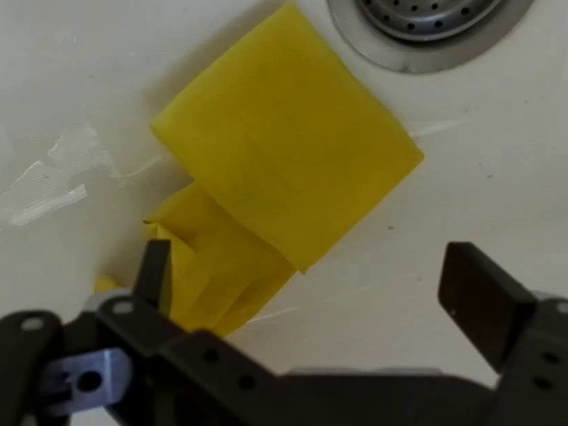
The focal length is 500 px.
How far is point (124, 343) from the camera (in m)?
0.10
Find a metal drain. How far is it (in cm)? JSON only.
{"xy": [426, 10], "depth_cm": 26.0}
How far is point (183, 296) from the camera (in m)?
0.27
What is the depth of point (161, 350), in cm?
9.3
